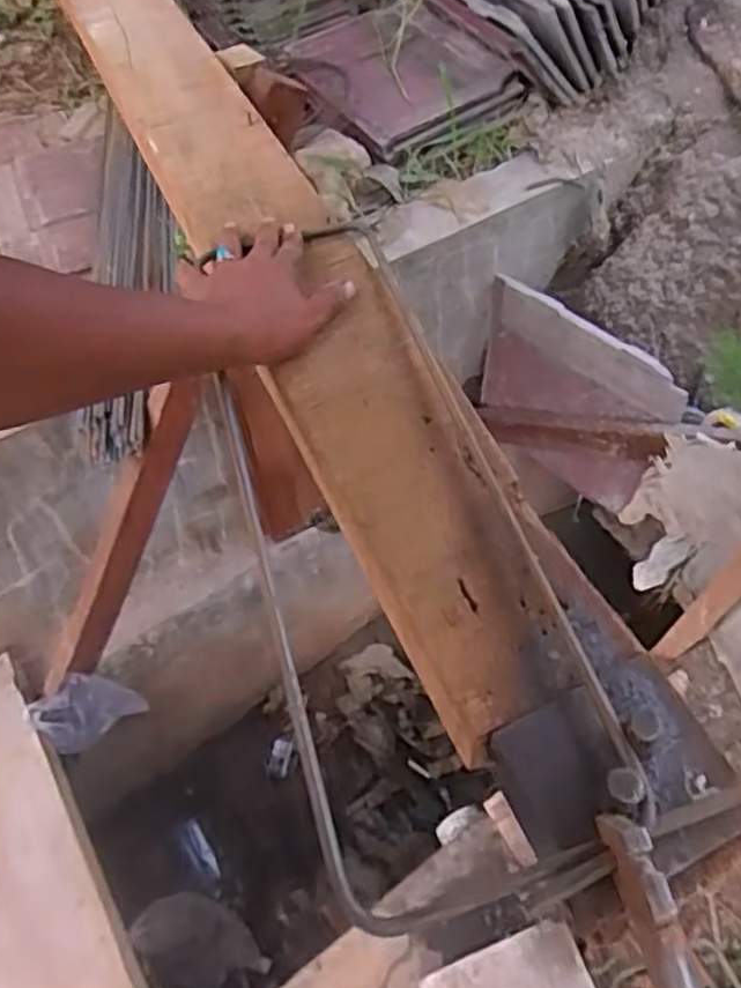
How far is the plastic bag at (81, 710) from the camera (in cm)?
131.0
